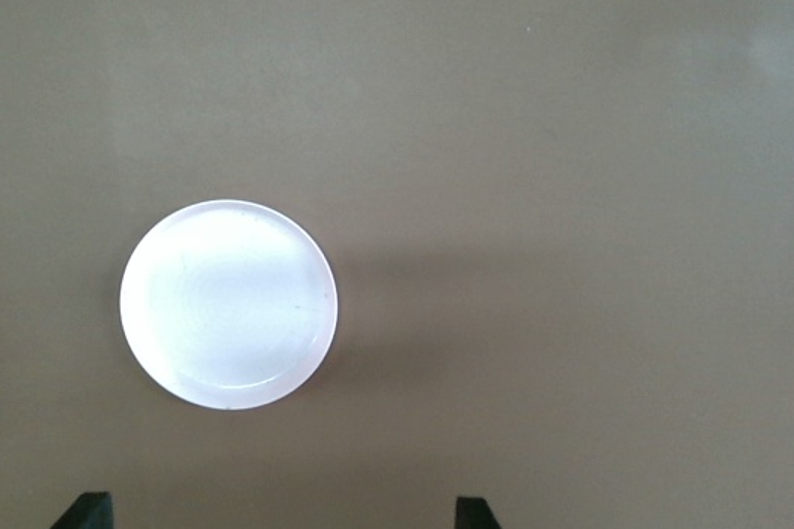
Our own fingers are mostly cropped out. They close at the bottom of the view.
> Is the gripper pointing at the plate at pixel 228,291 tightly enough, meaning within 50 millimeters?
No.
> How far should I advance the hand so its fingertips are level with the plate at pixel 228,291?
About 35.6 centimeters.
